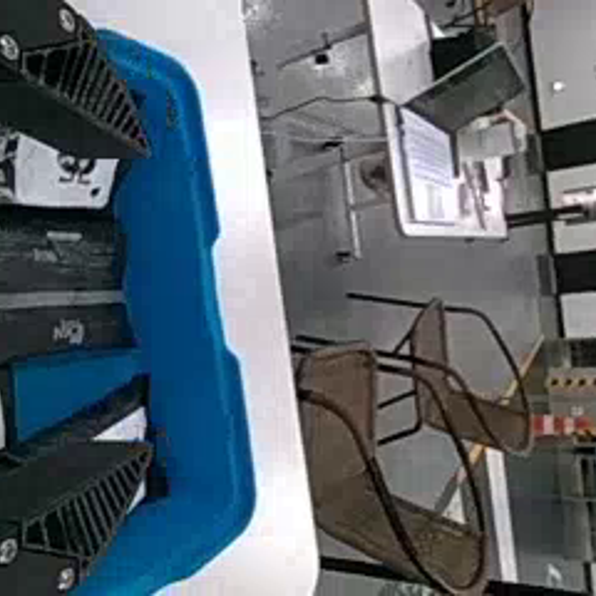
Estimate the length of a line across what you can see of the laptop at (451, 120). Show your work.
Physical span ≈ 32.3 cm
Opposite edges: (412, 198), (488, 47)
Span in pixels = √((488 - 412)² + (198 - 47)²) = 169 px
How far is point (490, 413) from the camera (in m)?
2.040
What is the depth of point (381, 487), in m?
1.039
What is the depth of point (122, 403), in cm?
33.5
